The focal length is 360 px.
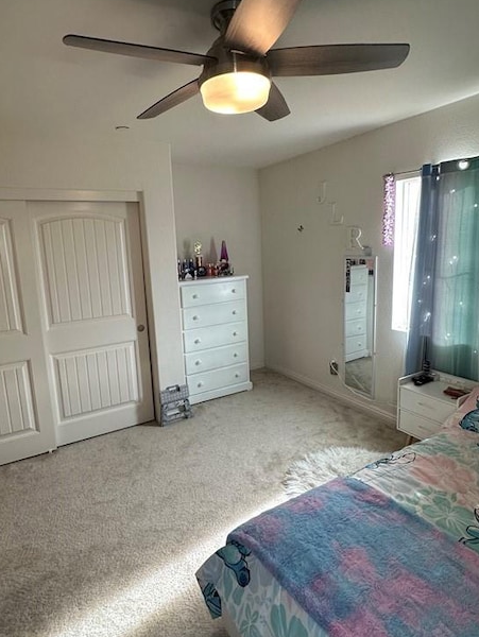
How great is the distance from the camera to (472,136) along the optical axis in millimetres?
2342

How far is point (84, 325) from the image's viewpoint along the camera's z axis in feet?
9.13

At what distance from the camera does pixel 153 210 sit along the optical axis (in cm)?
285

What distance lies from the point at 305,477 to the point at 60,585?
4.90 feet

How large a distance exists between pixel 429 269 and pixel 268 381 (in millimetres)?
2071

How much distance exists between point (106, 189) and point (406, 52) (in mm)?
2164

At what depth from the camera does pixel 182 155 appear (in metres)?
3.25

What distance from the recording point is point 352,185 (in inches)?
123

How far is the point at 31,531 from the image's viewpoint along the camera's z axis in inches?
78.0

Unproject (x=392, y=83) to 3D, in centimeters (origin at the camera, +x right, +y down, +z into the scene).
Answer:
(84, -133, 201)

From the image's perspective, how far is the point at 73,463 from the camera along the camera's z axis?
2.60 m

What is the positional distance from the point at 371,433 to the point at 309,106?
2445mm

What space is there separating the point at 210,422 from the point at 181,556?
1.37 meters

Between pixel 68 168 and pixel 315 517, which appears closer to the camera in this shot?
pixel 315 517

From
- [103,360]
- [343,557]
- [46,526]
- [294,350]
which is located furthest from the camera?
[294,350]

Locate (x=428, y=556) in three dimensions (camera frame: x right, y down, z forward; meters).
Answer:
(0.57, 0.72, 1.18)

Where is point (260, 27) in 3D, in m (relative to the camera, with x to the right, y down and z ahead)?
(0.06, -0.86, 1.01)

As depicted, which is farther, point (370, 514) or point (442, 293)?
point (442, 293)

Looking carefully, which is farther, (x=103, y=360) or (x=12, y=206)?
(x=103, y=360)

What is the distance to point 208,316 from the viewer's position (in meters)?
3.46

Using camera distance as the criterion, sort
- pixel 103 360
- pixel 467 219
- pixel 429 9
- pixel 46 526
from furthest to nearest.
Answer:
pixel 103 360 → pixel 467 219 → pixel 46 526 → pixel 429 9

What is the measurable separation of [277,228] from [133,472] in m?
2.84

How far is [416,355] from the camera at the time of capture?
2803mm
